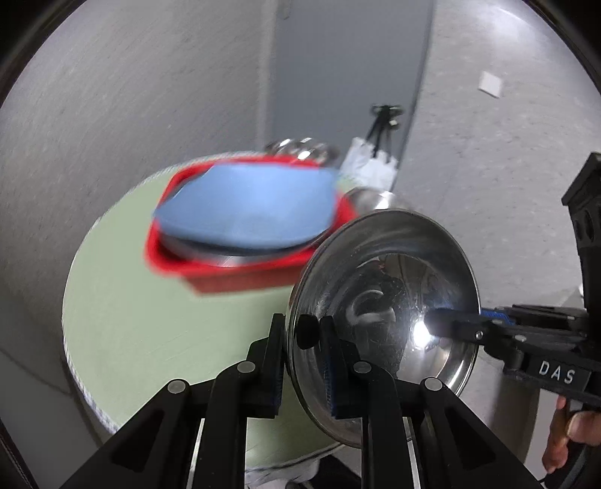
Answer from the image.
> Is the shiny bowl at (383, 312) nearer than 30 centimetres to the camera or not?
Yes
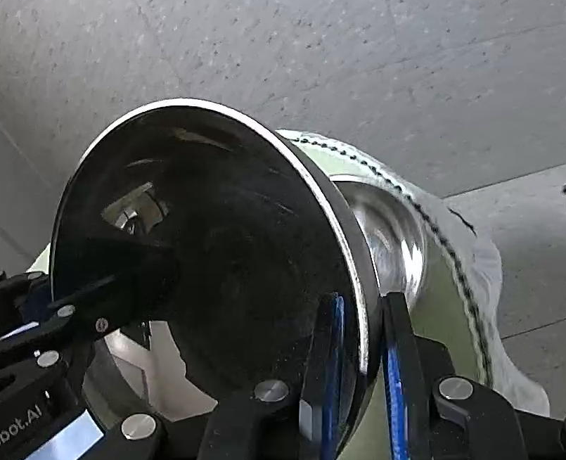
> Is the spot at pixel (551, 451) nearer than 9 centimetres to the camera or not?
Yes
